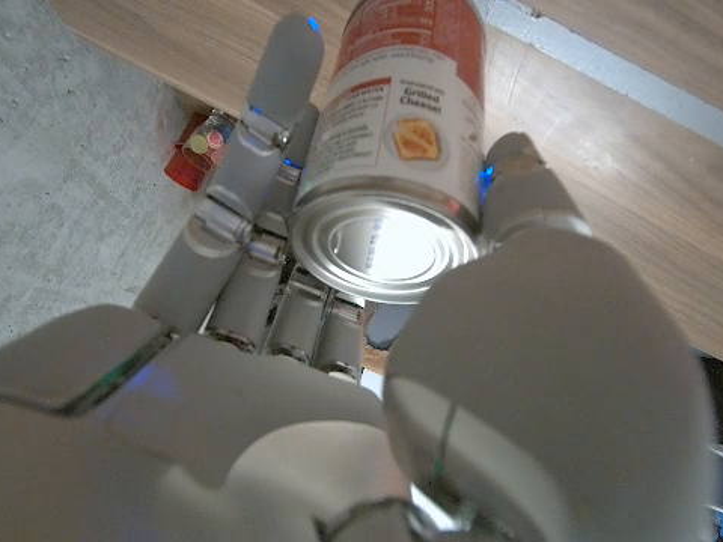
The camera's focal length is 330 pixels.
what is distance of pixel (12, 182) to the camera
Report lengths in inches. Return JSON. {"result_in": 16.0}
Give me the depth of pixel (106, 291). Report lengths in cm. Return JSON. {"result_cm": 70.8}
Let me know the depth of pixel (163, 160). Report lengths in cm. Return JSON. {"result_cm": 72.1}
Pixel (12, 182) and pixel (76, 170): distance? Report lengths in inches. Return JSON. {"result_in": 4.0}
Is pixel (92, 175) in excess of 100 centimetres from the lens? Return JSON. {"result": false}
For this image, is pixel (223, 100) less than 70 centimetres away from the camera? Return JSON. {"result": true}
